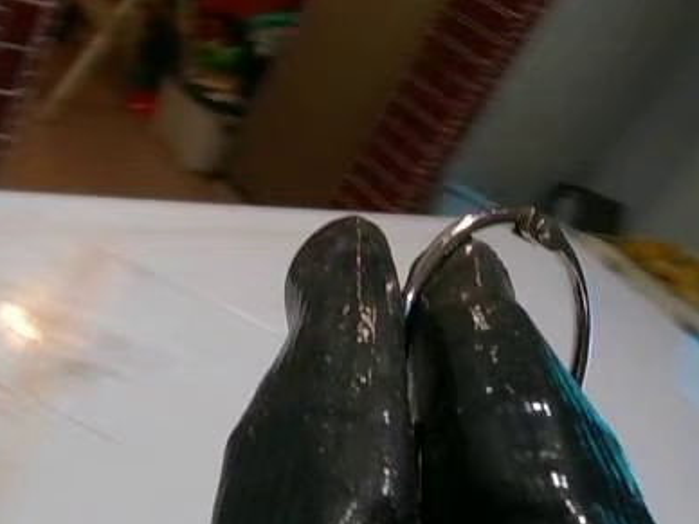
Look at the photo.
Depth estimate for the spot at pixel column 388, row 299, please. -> 7.9 cm or so.
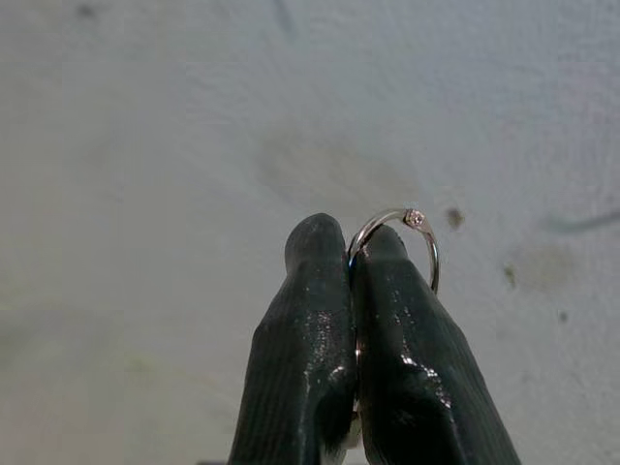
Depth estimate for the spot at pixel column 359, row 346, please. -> 6.7 cm or so.
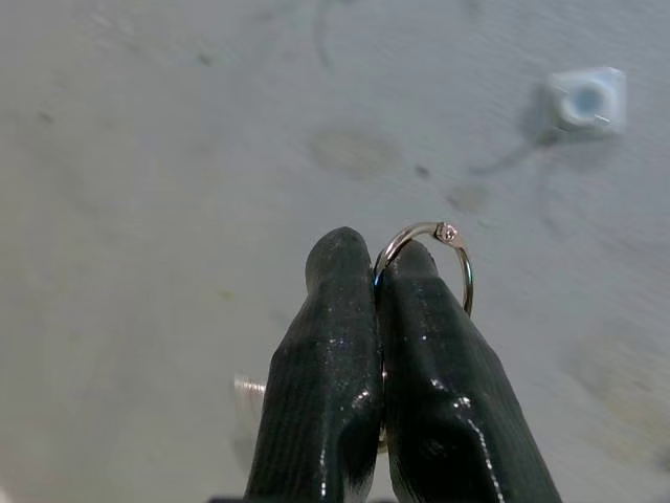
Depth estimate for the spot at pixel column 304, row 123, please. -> 37.0 cm or so.
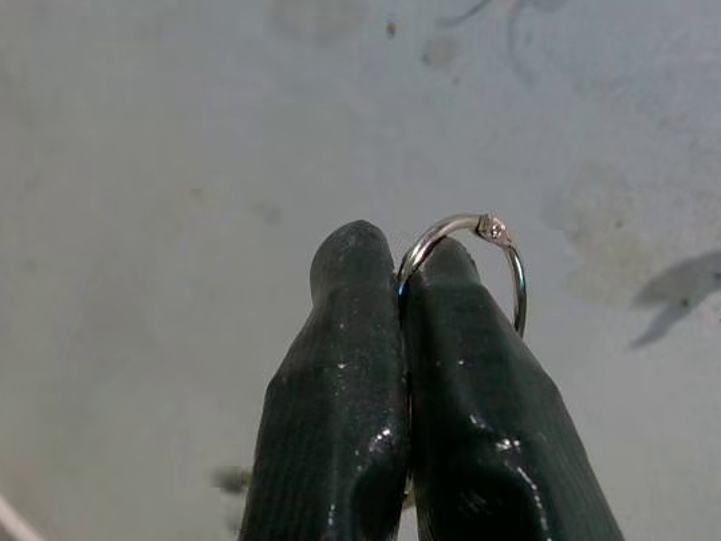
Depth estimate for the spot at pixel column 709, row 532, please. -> 42.2 cm or so.
